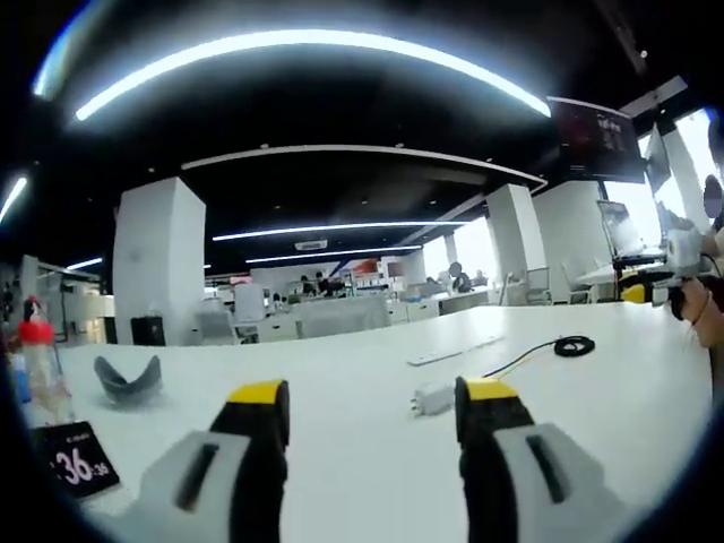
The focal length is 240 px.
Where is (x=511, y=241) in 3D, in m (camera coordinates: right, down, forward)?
(2.822, -0.574, 4.056)

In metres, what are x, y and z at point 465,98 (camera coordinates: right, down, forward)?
(1.165, -2.054, 2.130)

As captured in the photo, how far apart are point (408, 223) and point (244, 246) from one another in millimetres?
4059

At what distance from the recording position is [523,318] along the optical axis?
0.727 m

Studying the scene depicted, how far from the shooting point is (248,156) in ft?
8.331

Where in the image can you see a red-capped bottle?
(36, 368)

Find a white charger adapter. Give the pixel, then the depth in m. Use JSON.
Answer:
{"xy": [433, 397], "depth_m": 0.277}

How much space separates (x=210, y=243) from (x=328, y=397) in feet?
19.409

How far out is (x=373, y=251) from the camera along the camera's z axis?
572.9cm

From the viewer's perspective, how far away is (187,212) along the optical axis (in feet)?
8.133

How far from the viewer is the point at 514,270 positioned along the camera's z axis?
13.268ft

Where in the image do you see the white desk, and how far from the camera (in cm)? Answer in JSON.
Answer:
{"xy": [339, 373], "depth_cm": 50.7}

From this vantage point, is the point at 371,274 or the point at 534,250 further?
the point at 371,274

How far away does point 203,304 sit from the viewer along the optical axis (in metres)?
2.118

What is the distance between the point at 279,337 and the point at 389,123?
9.117 ft

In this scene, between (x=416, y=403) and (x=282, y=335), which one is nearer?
(x=416, y=403)

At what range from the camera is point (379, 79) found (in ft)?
6.071

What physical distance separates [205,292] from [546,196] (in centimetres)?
692.7

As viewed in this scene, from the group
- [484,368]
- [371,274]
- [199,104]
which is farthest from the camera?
[371,274]

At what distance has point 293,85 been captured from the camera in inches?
68.25
